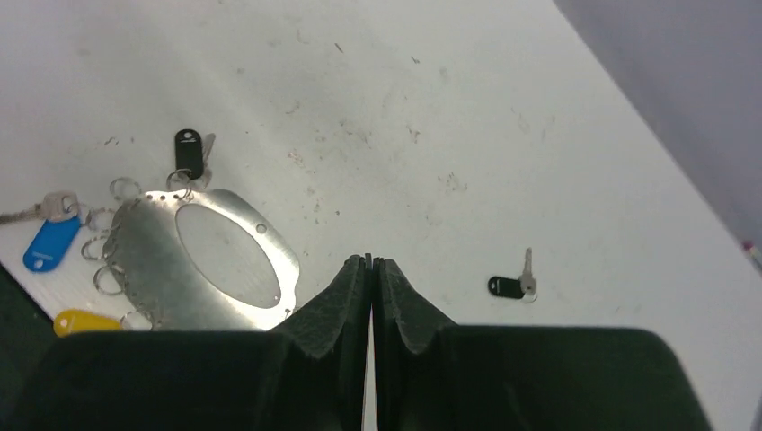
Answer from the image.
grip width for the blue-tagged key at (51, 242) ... 2.4 cm
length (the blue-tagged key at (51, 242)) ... 4.1 cm
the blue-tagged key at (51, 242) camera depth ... 28.8 cm
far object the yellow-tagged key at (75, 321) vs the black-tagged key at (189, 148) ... the black-tagged key
